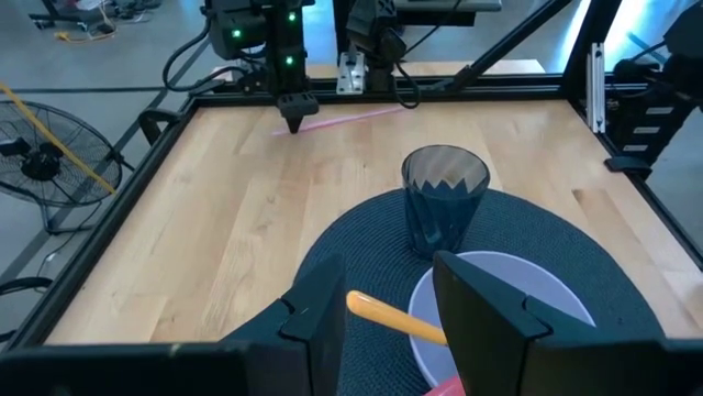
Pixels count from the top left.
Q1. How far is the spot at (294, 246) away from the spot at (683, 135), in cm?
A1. I get 251.3cm.

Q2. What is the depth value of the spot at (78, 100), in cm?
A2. 252.7cm.

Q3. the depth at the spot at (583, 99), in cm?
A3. The camera is 64.7cm from the spot at (583, 99).

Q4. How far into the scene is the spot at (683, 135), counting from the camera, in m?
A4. Around 1.991m.

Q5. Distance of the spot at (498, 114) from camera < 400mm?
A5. no

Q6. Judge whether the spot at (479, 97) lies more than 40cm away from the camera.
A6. yes

